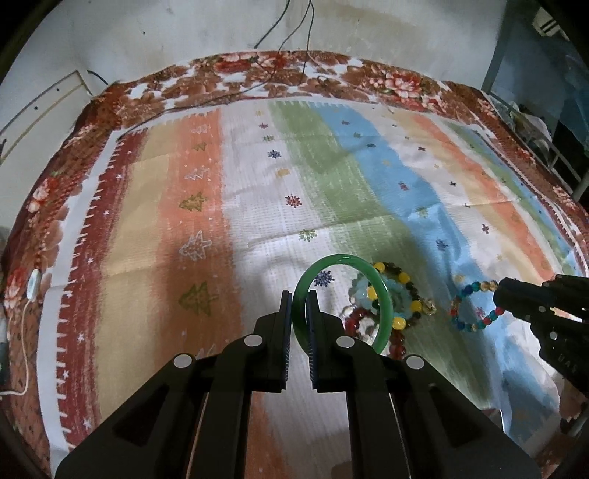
distance from camera to the point at (409, 161)?
a: 0.39 meters
b: 0.19 meters
=> a
distance from camera to the point at (466, 334)?
a: 0.95 meters
b: 0.44 meters
c: 2.09 meters
d: 0.20 meters
=> d
distance from camera to the point at (257, 310)?
a: 0.13 meters
b: 0.05 meters
c: 0.21 meters
d: 0.08 meters
=> c
distance from camera to the point at (327, 192)?
a: 0.04 meters
b: 0.08 meters
c: 0.31 meters
d: 0.16 meters
=> c
distance from camera to the point at (468, 261)?
a: 0.13 meters
b: 0.27 meters
=> b
